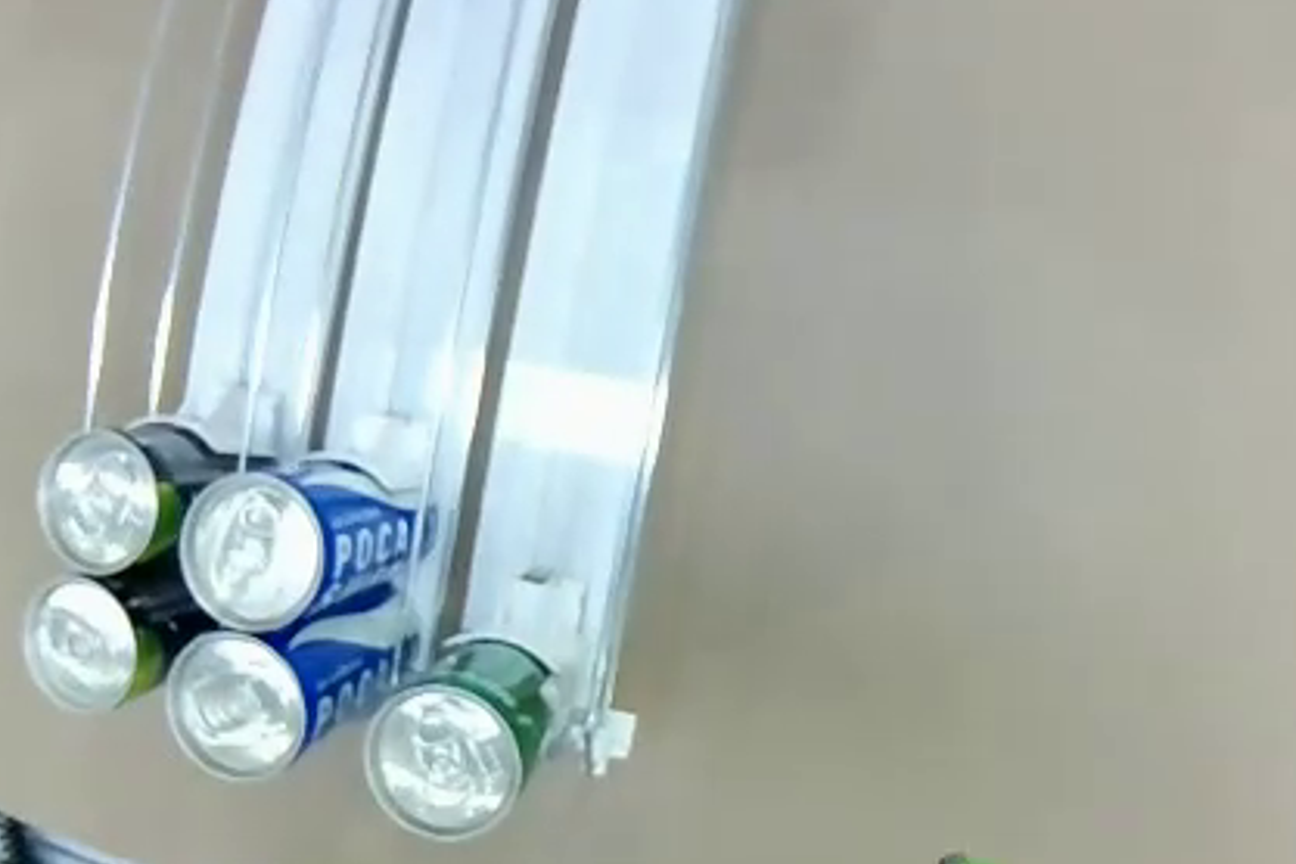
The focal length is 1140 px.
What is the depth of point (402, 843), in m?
0.510
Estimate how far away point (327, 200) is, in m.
0.474
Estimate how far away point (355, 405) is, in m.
0.482
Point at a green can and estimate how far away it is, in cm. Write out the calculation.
Pixel: (455, 741)
Opposite edges: (392, 694), (525, 774)
Size in pixels = sqrt((525 - 392)^2 + (774 - 694)^2) = 155 px
Actual size: about 4.9 cm
Depth = focal length * actual size / size in pixels = 1140 * 4.9 / 155 = 36.0 cm
